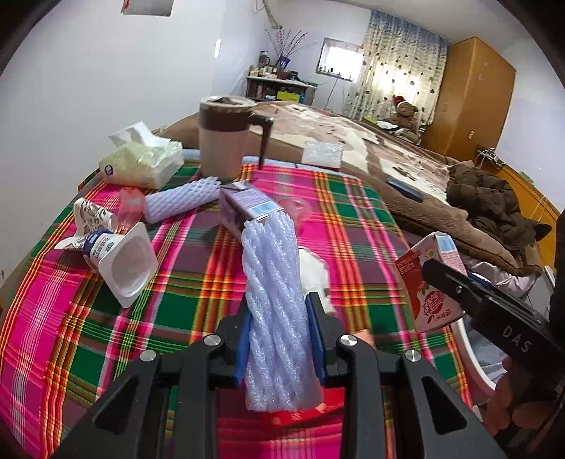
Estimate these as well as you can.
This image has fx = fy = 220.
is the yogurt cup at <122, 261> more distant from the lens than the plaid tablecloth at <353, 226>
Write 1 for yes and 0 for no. 0
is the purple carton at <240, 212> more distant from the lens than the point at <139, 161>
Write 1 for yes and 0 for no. 0
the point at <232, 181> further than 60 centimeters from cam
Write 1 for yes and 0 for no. 0
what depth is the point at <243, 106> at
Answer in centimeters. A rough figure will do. 26
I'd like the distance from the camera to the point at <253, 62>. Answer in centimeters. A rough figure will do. 178
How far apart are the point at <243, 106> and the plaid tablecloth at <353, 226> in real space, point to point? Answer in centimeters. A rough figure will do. 24
